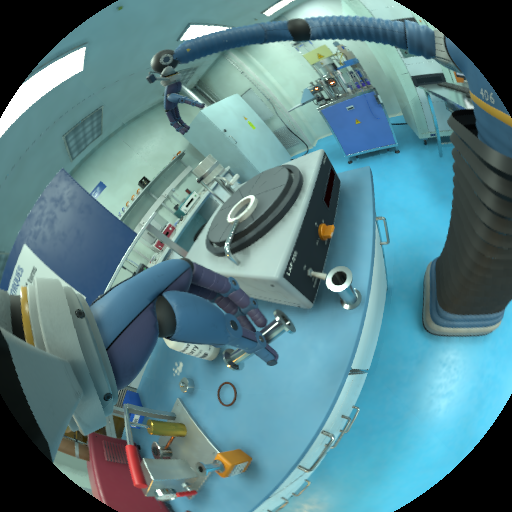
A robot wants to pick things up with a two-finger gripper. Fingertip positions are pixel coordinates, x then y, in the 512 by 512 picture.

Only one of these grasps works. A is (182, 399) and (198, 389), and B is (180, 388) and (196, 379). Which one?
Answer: B

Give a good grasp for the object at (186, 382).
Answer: [[187, 396], [189, 375]]

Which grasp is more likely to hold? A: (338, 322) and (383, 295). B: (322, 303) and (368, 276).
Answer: B

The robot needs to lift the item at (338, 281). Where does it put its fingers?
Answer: [[328, 297], [360, 276]]

